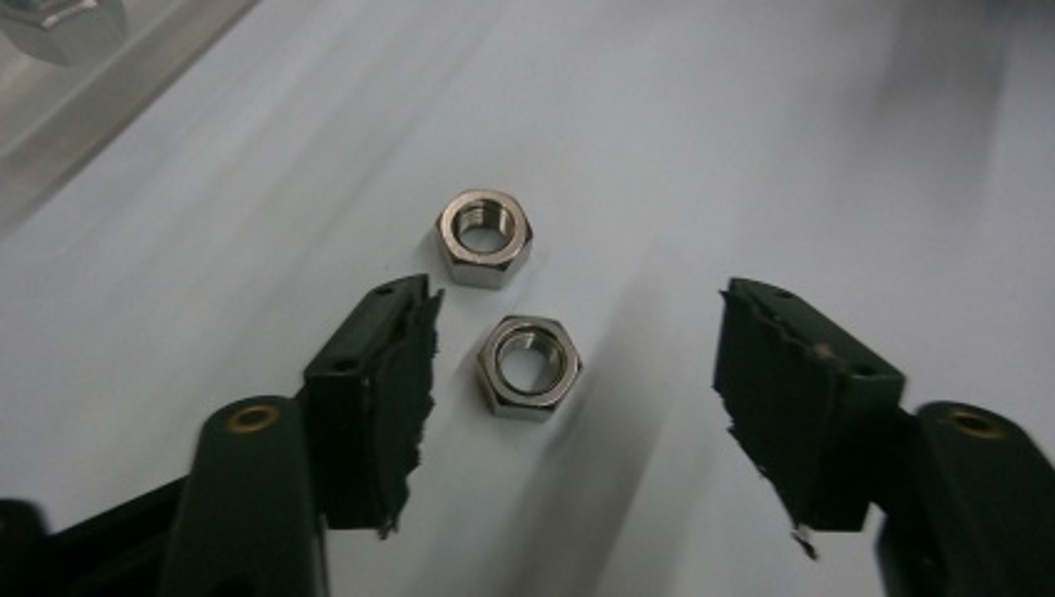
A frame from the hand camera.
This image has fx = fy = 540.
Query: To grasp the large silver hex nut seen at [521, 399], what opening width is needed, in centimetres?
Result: Looks like 2.2 cm.
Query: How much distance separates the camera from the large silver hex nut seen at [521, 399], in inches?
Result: 4.5 in, roughly.
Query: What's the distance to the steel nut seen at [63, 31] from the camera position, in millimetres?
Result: Approximately 111 mm.
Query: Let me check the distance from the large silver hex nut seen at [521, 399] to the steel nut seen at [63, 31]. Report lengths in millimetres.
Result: Approximately 122 mm.
